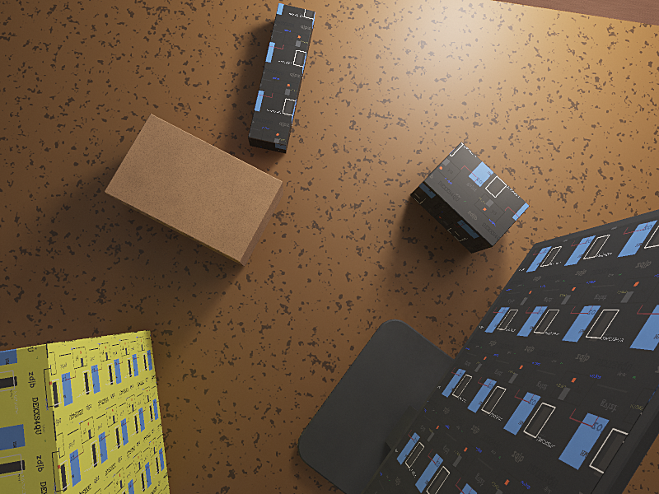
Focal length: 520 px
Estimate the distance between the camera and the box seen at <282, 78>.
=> 68.9cm.
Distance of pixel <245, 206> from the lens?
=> 63.0cm.
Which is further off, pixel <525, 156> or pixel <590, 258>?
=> Pixel <525, 156>.
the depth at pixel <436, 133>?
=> 73.4cm.
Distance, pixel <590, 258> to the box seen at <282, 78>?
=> 43.7cm.
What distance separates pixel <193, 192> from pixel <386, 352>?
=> 31.8cm.
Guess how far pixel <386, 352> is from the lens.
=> 68.2cm.
